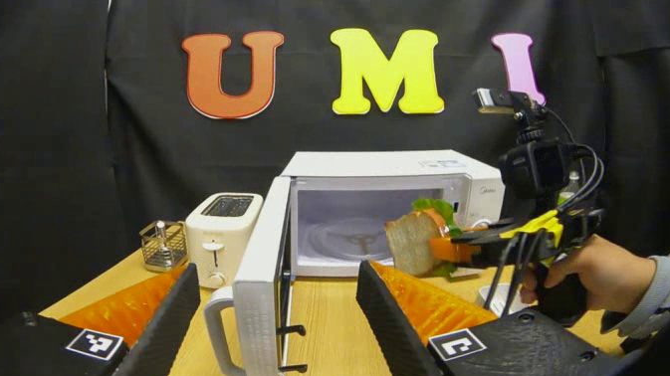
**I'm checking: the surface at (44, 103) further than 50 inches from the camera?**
no

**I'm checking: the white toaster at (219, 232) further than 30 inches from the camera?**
no

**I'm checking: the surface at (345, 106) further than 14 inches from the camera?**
yes

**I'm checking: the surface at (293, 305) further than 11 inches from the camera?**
yes

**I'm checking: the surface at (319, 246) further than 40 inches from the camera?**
no

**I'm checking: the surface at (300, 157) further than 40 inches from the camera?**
no

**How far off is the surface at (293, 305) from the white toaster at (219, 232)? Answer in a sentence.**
I'd say 7.4 inches.

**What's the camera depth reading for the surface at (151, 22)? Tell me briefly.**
Approximately 28.8 inches.

